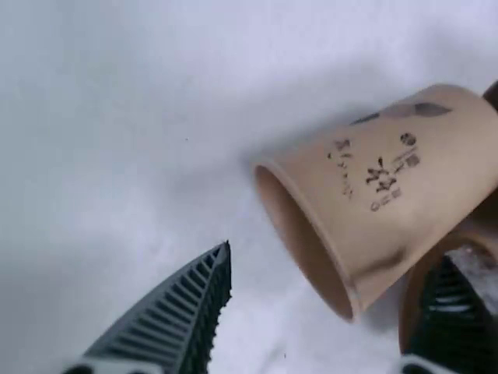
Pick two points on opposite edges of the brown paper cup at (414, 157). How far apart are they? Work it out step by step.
Physical span: about 10.6 cm
Endpoints: (291, 252), (487, 102)
Span in pixels = sqrt((487 - 291)^2 + (252 - 102)^2) = 247 px
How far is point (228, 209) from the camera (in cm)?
18.9
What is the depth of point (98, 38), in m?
0.190
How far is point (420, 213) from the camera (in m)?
0.126
